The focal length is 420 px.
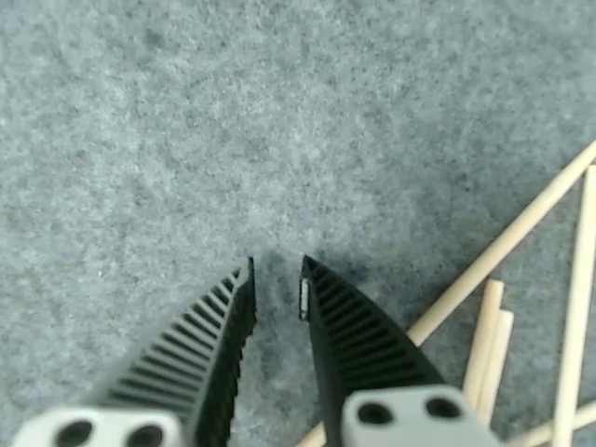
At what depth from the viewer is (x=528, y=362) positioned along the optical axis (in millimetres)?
144

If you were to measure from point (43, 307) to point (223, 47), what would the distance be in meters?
0.100

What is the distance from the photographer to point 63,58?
130mm

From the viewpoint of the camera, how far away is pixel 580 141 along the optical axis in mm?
140

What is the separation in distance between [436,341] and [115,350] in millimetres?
105

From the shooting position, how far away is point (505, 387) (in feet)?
0.474

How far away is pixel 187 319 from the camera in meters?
0.101

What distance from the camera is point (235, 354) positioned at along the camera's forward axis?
0.105 m

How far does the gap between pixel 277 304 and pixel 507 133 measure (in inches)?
3.71

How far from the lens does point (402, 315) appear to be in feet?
0.465

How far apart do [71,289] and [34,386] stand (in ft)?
0.113

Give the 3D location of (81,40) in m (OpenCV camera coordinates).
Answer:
(-0.064, -0.055, 0.130)

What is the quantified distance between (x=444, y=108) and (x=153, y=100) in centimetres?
9.3

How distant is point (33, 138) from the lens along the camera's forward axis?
131 mm

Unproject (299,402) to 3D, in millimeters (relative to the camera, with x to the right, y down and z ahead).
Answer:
(3, 61, 142)

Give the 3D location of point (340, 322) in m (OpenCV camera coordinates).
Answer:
(0.012, 0.025, 0.101)

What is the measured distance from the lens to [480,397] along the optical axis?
0.138m
